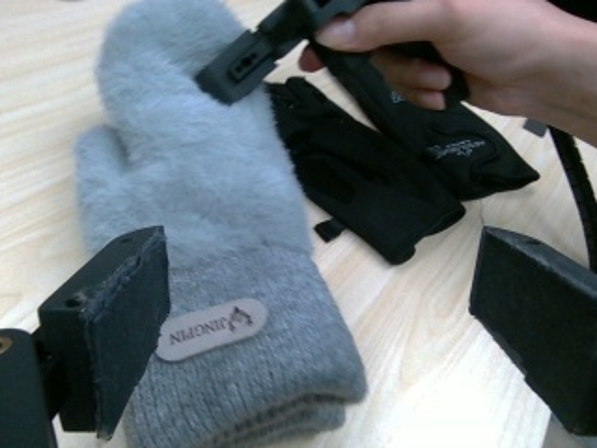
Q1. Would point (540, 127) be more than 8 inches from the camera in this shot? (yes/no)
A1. yes

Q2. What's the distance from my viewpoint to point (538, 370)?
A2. Relative to the camera, point (538, 370) sits at a depth of 3.1 inches.

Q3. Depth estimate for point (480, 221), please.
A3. The distance between the lens and point (480, 221) is 11.7 inches.

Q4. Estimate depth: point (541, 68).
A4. The camera is separated from point (541, 68) by 8.1 inches.

